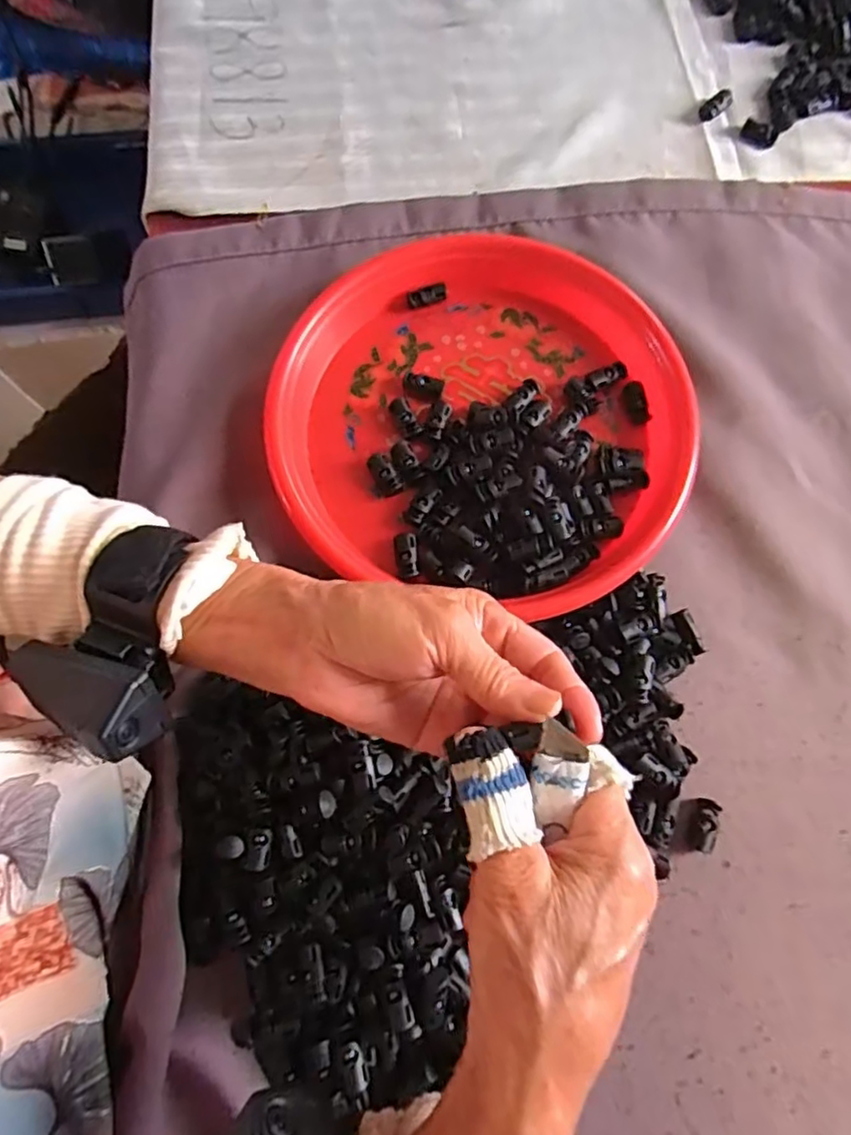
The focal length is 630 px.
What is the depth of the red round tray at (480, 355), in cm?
39.5
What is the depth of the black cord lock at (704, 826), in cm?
34.1
